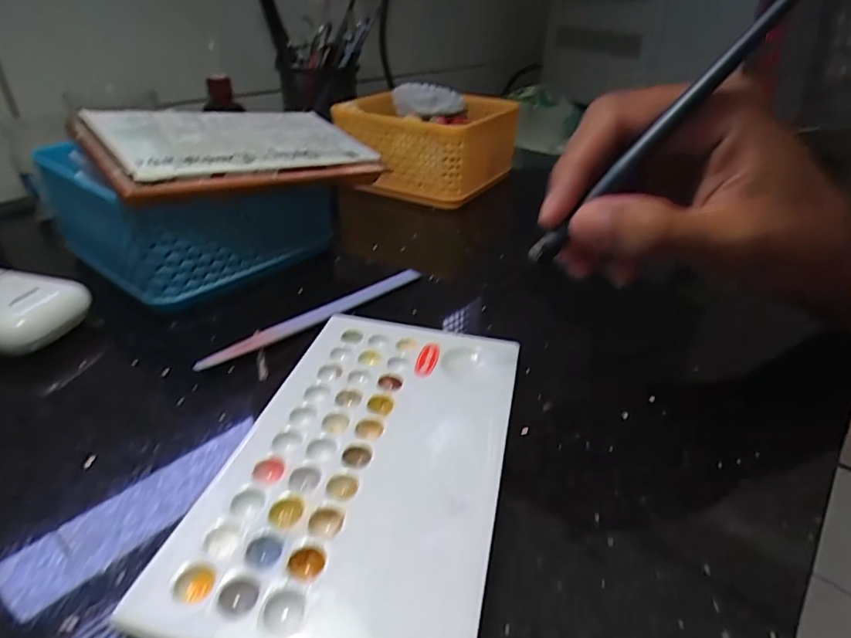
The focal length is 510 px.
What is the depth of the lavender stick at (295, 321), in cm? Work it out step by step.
Edges: (192, 368), (419, 272)
Physical span ≈ 13.0 cm
Span in pixels = sqrt((419 - 192)^2 + (368 - 272)^2) = 246 px
Distance = focal length * physical span / span in pixels = 510 * 13.0 / 246 = 27.0 cm
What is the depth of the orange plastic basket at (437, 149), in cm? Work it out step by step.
Edges: (332, 119), (518, 126)
Physical span ≈ 16.8 cm
Span in pixels = sqrt((518 - 332)^2 + (126 - 119)^2) = 186 px
Distance = focal length * physical span / span in pixels = 510 * 16.8 / 186 = 46.1 cm
